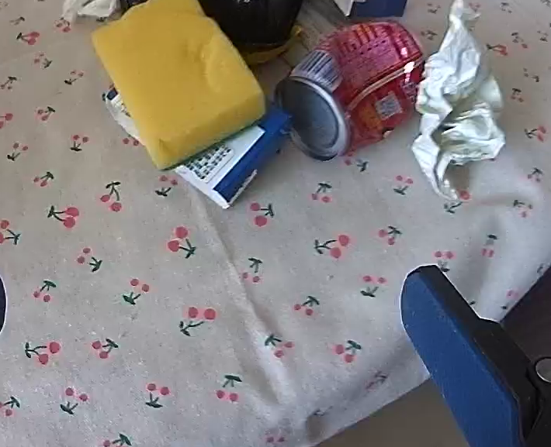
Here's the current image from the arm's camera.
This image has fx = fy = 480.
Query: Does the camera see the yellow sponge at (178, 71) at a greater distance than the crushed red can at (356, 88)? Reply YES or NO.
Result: NO.
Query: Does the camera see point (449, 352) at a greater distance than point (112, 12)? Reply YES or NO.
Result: NO.
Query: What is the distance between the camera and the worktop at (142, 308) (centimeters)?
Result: 22
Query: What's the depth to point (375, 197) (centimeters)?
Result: 25
